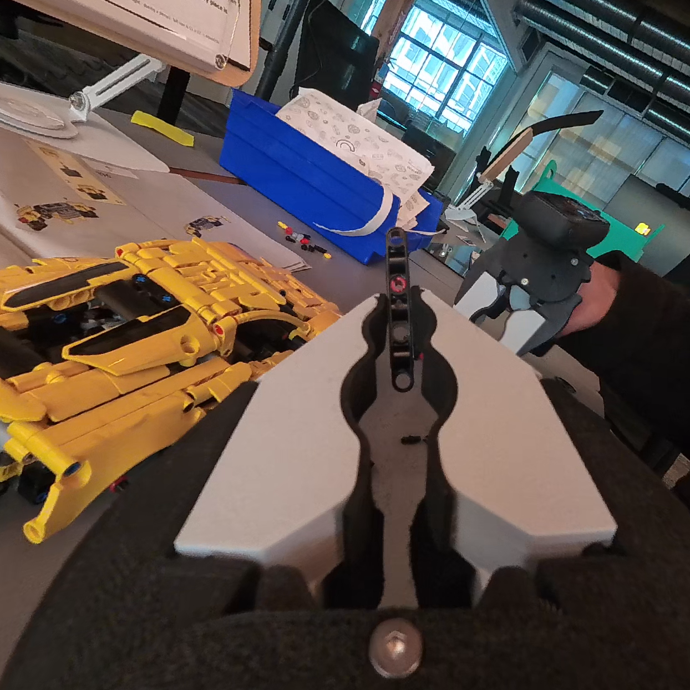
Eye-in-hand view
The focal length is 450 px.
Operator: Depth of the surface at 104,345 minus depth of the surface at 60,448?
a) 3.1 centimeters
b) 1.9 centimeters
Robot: a)
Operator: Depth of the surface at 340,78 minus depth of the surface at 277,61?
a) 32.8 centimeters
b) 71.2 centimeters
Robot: b)
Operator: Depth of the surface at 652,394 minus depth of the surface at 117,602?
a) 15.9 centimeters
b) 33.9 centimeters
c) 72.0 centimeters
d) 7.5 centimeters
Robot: b)
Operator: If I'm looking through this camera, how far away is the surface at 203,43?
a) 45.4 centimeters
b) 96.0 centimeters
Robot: a)
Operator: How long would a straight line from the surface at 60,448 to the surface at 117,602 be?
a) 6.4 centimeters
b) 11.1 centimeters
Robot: b)
